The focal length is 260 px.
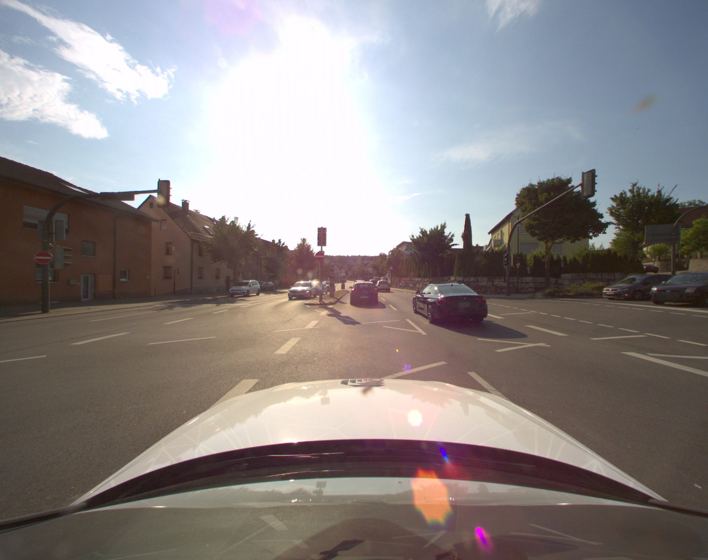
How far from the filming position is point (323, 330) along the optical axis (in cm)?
817

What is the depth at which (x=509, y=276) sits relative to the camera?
20920 millimetres

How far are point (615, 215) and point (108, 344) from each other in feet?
126

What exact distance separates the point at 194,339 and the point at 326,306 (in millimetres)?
8462

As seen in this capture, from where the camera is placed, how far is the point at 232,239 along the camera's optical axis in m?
29.6

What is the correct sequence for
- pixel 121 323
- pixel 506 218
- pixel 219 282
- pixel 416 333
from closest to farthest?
pixel 416 333, pixel 121 323, pixel 219 282, pixel 506 218

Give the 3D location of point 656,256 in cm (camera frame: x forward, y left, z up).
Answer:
(4756, -5341, 385)

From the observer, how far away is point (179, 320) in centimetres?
1055

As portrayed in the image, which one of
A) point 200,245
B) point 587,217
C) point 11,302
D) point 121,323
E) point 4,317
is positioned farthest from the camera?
point 200,245

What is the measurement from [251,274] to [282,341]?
133 ft

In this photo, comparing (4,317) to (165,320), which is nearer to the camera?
(165,320)

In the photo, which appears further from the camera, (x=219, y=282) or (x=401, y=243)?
(x=401, y=243)

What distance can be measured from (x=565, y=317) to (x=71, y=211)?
28.5 meters

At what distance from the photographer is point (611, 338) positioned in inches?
250

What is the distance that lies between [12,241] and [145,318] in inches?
459

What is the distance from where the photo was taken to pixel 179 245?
95.0 feet

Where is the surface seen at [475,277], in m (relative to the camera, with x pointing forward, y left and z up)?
(25.17, -11.13, 0.11)

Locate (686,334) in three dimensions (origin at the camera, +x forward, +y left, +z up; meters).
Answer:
(6.57, -8.11, -1.37)

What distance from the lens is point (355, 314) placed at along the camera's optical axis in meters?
11.5

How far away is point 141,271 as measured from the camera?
2327 cm

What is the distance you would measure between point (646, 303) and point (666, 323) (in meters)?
6.93

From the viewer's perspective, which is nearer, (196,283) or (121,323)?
(121,323)

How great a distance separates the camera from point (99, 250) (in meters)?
19.7
